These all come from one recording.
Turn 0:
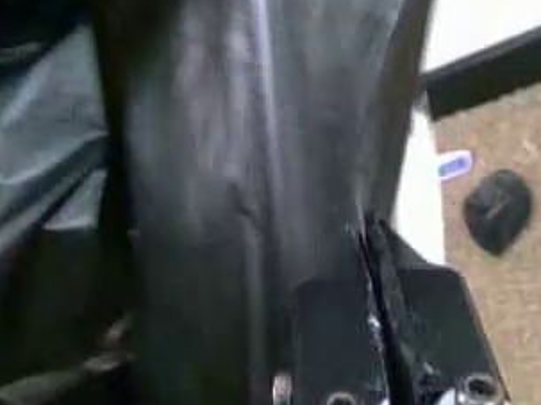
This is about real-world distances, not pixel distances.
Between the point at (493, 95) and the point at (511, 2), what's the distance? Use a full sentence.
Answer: The vector from the point at (493, 95) to the point at (511, 2) has a length of 8.4 centimeters.
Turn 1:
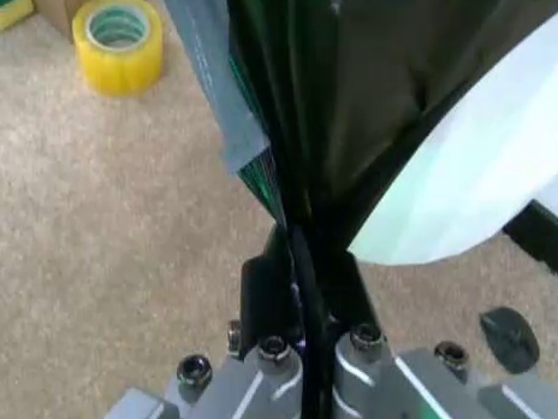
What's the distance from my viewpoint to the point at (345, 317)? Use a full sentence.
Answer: The point at (345, 317) sits 9.9 centimeters from the camera.
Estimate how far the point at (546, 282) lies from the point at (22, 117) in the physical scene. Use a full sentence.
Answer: The point at (22, 117) and the point at (546, 282) sit about 68.5 centimeters from each other.
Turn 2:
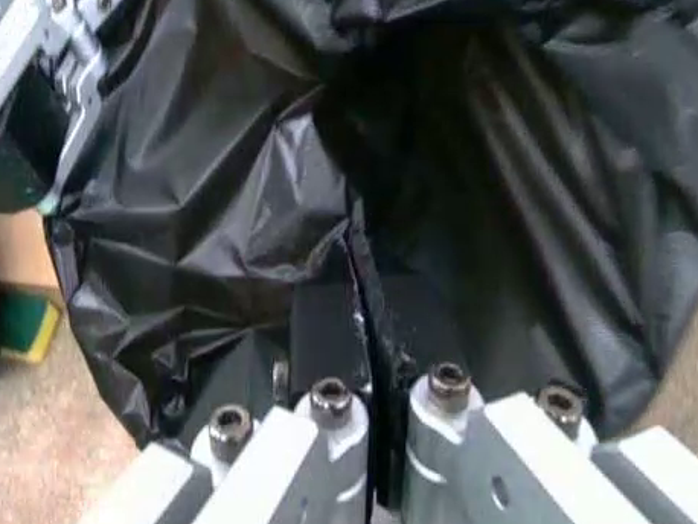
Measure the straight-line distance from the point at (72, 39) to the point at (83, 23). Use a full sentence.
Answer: The estimated distance from the point at (83, 23) to the point at (72, 39) is 0.6 centimeters.
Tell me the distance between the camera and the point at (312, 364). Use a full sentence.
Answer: Relative to the camera, the point at (312, 364) sits at a depth of 9.7 centimeters.
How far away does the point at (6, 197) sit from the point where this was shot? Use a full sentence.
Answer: The scene depth at the point at (6, 197) is 17.0 centimeters.
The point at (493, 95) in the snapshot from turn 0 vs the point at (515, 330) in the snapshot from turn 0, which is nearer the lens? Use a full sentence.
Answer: In the comparison between the point at (493, 95) in the snapshot from turn 0 and the point at (515, 330) in the snapshot from turn 0, the closer to the camera is the point at (515, 330) in the snapshot from turn 0.
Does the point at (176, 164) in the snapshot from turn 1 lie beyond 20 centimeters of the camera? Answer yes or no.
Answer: Yes.
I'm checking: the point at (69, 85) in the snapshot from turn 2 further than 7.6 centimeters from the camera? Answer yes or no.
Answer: Yes.
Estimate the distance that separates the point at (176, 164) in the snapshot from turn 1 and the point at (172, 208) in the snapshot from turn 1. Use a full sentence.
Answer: Measured in 3D, the distance from the point at (176, 164) in the snapshot from turn 1 to the point at (172, 208) in the snapshot from turn 1 is 5.3 centimeters.
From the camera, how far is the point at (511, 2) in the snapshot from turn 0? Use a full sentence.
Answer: The camera sees the point at (511, 2) in the snapshot from turn 0 at a depth of 53.7 centimeters.
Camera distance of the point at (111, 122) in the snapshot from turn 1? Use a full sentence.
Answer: Looking through the camera, the point at (111, 122) in the snapshot from turn 1 is about 50.8 centimeters away.
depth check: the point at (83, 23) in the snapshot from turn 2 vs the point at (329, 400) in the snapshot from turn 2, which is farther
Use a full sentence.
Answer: Out of the point at (83, 23) in the snapshot from turn 2 and the point at (329, 400) in the snapshot from turn 2, the one further from the camera is the point at (83, 23) in the snapshot from turn 2.
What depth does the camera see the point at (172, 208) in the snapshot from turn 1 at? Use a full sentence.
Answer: The point at (172, 208) in the snapshot from turn 1 sits 46.2 centimeters from the camera.
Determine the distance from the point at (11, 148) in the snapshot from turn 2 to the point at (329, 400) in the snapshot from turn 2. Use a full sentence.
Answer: The point at (11, 148) in the snapshot from turn 2 and the point at (329, 400) in the snapshot from turn 2 are 14.3 centimeters apart.
